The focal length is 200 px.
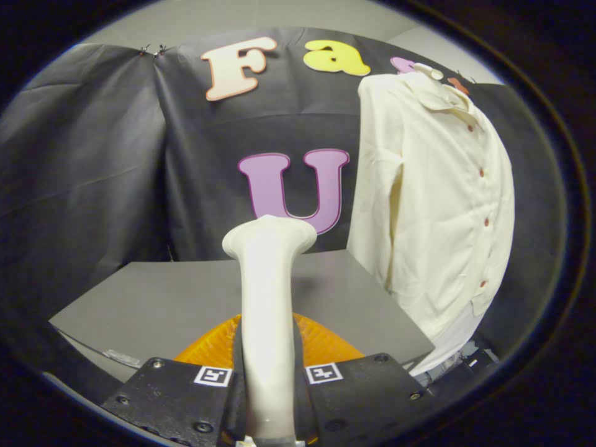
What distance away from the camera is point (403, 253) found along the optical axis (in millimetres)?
252

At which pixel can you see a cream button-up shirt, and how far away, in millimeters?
(430, 198), 236 millimeters

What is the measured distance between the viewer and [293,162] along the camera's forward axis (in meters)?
0.554

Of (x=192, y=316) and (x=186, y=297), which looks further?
(x=186, y=297)

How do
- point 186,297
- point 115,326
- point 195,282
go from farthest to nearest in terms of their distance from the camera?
point 195,282
point 186,297
point 115,326

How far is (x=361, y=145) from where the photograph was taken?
0.940 ft

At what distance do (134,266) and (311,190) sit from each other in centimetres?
51.2

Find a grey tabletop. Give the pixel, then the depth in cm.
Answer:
(166, 304), 20.9 cm

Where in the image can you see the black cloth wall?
[79,186]

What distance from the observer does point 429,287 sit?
24.4cm

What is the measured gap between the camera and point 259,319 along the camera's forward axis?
0.352ft

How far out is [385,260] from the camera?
283 mm

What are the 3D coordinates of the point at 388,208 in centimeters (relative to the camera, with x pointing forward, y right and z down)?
(25.6, 12.3, -2.3)

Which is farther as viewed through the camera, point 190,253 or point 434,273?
point 190,253

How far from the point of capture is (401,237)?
0.254 metres

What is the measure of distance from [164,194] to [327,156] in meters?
0.474

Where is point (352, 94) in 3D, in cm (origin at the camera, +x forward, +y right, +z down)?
(49.9, 18.8, -46.2)

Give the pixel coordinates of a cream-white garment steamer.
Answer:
(269,292)

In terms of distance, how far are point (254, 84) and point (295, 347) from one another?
2.265 feet

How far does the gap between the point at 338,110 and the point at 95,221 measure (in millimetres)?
728

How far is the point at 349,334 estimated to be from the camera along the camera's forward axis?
0.546 ft
